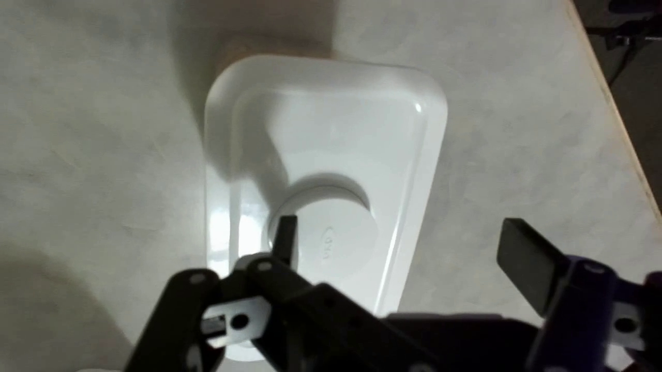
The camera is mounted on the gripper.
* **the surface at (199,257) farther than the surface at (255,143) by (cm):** 20
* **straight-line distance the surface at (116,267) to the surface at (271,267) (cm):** 29
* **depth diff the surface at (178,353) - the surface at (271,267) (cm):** -3
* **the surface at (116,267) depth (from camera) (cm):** 34
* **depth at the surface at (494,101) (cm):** 37
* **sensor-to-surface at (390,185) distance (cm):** 18
